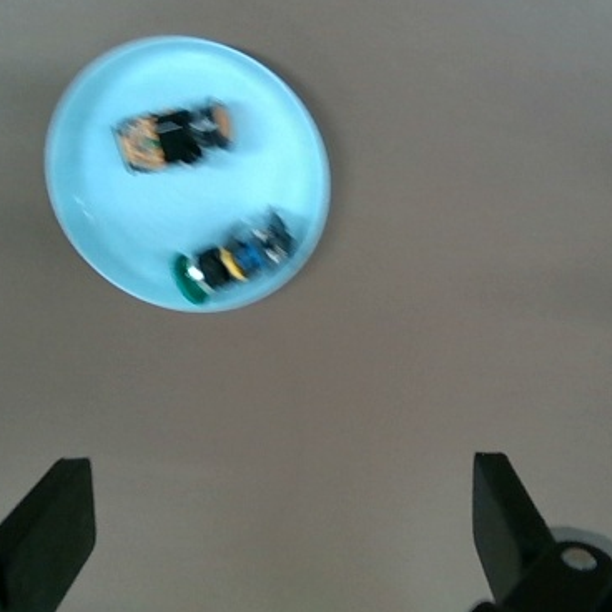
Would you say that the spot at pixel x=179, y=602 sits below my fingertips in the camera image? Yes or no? Yes
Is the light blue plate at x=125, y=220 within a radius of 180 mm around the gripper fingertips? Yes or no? No
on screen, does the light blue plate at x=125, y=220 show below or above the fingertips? Above
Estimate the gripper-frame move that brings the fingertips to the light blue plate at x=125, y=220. Left: 132 mm / up: 39 mm / forward: 291 mm
